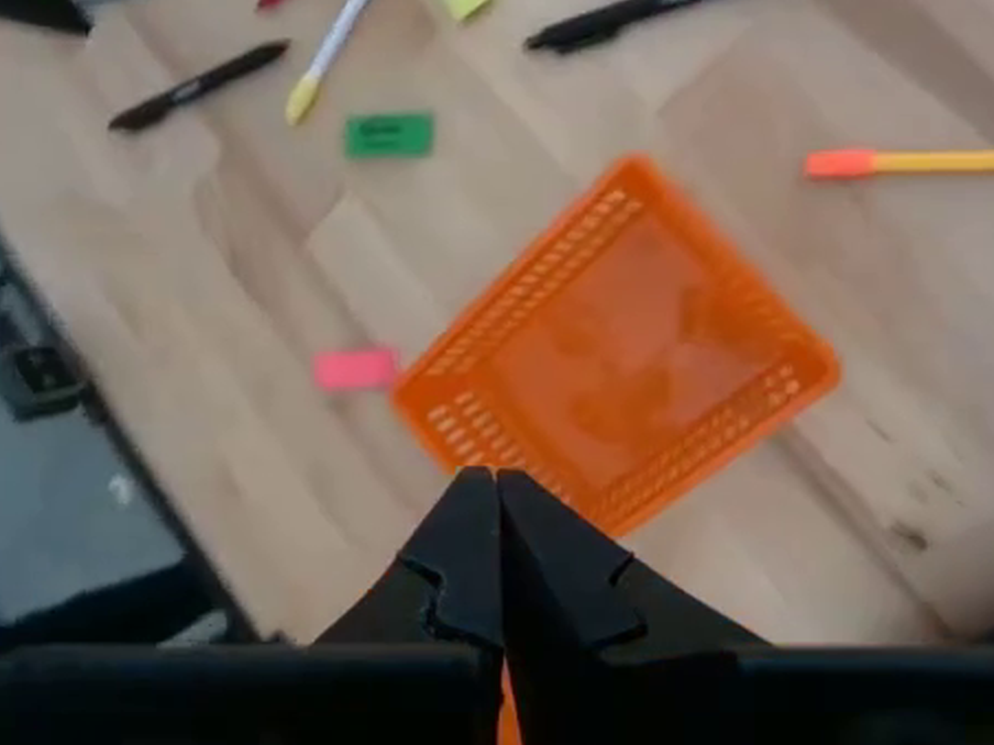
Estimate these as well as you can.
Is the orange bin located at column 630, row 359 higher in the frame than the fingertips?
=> yes
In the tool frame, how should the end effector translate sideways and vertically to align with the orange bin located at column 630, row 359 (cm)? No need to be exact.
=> right: 8 cm, then down: 5 cm
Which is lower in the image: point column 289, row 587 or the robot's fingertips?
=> point column 289, row 587
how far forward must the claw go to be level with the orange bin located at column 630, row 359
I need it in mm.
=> 219 mm
